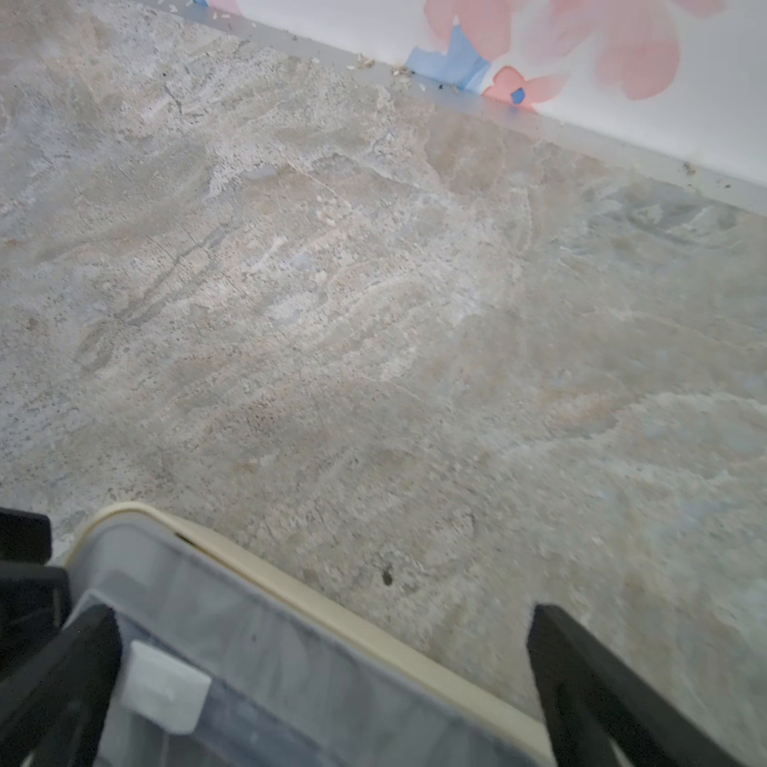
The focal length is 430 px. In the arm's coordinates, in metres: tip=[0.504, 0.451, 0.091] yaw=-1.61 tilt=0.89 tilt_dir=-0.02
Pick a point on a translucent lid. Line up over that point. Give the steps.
Translucent lid: pixel (277, 636)
Where the gripper would land: (337, 626)
Error right in the image ≈ -0.014 m
Error up in the image ≈ -0.003 m
Image right, in the arm's axes = (cos(yaw), sin(yaw)) = (cos(-1.61), sin(-1.61)) = (-0.039, -0.999)
Image up, in the arm's axes = (-sin(yaw), cos(yaw)) = (0.999, -0.039)
Move = error right · image right + error up · image up = -0.014 · (-0.039, -0.999) + (-0.003) · (0.999, -0.039) = (-0.002, 0.014) m
New position = tip + move = (0.504, 0.451) + (-0.002, 0.014) = (0.502, 0.465) m
Distance to move = √((-0.002)² + 0.014²) = 0.014 m
Lined up before moving (within 0.02 m)? 0.014 < 0.02, so yes
